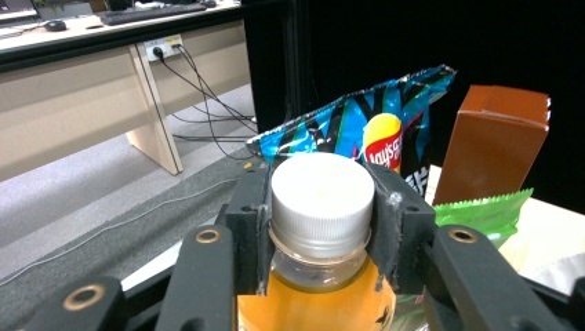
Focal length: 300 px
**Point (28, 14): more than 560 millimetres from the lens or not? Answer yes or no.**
Yes

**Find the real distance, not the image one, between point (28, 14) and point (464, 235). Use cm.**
Roughly 171.3 centimetres.

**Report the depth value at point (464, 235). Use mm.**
Estimated at 69 millimetres.

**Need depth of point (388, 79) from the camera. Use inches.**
That's 42.5 inches.

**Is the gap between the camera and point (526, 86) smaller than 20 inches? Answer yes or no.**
No

